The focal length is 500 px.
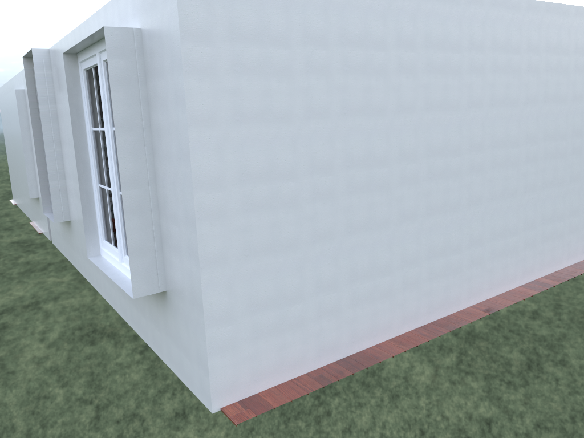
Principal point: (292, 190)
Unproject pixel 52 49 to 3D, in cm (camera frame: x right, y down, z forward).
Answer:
(-306, -180, 646)

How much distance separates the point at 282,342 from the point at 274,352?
3.6 inches

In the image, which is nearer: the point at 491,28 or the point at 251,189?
the point at 251,189

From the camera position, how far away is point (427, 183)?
14.8ft

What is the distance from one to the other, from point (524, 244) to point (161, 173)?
3.97 meters

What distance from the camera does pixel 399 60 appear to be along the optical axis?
4.16 meters

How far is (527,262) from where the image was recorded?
18.2 feet

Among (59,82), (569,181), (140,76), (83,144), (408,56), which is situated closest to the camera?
(140,76)

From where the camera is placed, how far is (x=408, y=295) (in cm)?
451

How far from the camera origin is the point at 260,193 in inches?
139

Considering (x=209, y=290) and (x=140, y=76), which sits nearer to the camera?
(x=209, y=290)

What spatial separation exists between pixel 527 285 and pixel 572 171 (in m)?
1.49

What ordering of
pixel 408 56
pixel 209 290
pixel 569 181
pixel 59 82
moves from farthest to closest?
pixel 59 82, pixel 569 181, pixel 408 56, pixel 209 290

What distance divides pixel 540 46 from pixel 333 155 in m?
2.96

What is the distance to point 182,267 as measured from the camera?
3602mm

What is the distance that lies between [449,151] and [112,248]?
3246 mm

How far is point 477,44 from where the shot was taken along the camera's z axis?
15.4ft

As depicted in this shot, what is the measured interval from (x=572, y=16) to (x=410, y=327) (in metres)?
3.88

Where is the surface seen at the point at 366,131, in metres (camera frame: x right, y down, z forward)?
(0.60, -0.47, 4.03)

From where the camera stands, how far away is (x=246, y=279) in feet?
11.6

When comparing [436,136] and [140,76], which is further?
[436,136]

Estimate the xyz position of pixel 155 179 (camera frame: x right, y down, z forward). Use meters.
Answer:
(-1.03, -0.08, 3.82)

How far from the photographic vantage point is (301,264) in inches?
149
